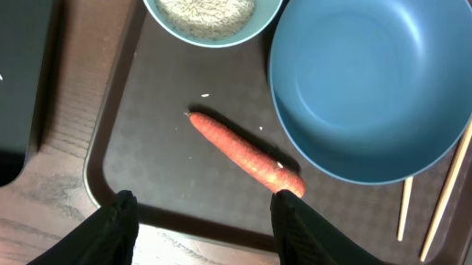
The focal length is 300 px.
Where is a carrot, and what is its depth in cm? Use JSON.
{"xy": [274, 176], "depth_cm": 26.8}
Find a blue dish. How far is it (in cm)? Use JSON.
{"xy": [377, 58], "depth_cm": 29.9}
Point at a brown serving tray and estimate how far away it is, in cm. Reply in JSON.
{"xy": [152, 158], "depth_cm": 28.1}
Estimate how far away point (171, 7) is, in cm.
25.2
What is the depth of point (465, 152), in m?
0.317
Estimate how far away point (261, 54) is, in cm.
28.6
